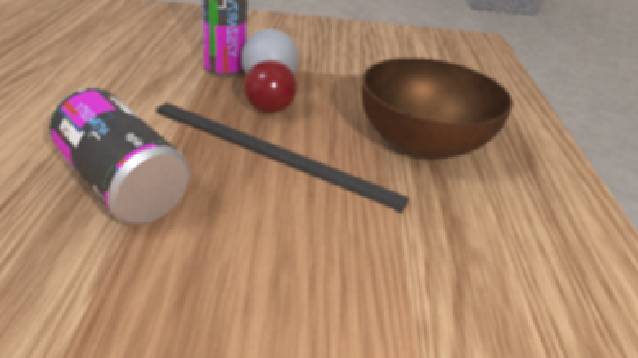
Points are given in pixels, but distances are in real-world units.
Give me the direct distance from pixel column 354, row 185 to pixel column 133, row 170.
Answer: 7 inches
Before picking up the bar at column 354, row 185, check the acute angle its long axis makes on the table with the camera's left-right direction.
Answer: 28 degrees
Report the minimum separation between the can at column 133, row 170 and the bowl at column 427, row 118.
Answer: 7 inches
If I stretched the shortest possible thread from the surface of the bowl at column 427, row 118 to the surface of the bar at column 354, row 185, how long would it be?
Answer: 2 inches
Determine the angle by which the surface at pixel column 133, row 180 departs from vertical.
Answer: 1 degree
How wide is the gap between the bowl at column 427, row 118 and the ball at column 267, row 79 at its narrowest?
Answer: 3 inches
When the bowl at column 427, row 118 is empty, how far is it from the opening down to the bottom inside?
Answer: 2 inches
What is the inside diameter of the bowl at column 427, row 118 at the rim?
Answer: 5 inches
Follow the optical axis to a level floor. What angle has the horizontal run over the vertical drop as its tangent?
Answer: 53 degrees
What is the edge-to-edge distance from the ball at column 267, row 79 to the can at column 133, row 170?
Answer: 5 inches
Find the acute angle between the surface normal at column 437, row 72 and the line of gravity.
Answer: 82 degrees
